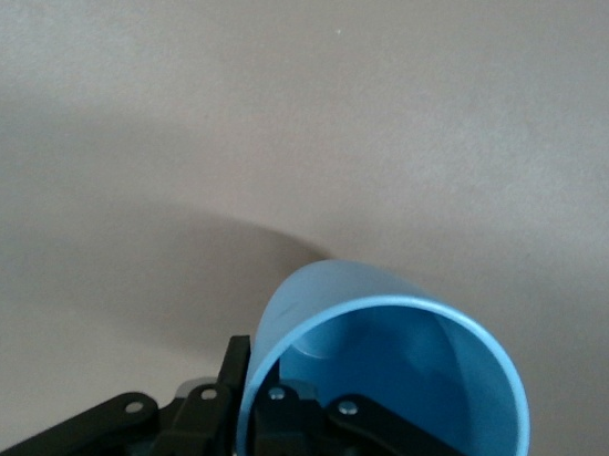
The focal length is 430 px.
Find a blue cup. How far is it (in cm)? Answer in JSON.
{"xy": [347, 328], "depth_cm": 21.3}
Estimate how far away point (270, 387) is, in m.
0.121
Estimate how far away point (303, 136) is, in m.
0.214
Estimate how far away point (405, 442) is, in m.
0.097
